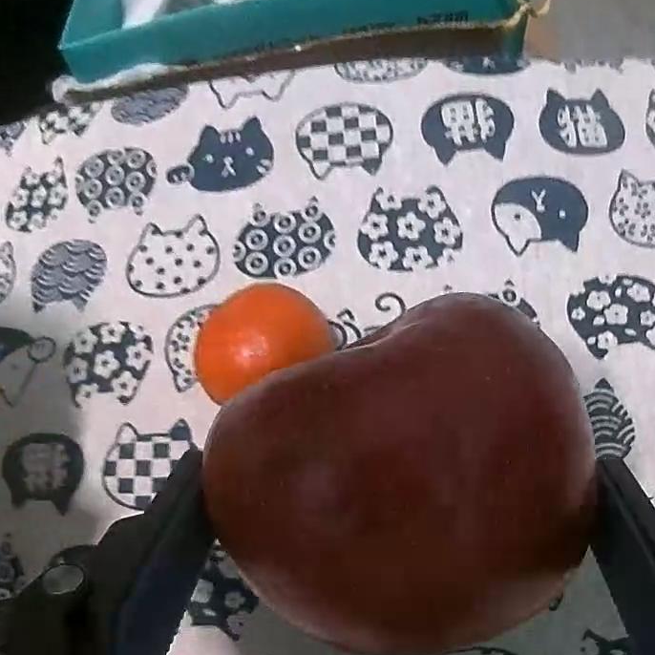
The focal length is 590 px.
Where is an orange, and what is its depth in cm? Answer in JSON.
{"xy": [264, 330], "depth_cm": 17.9}
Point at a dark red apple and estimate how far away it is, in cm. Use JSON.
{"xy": [403, 490], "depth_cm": 8.2}
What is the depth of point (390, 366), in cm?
9.2
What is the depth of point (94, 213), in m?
0.24
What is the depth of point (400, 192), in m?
0.24
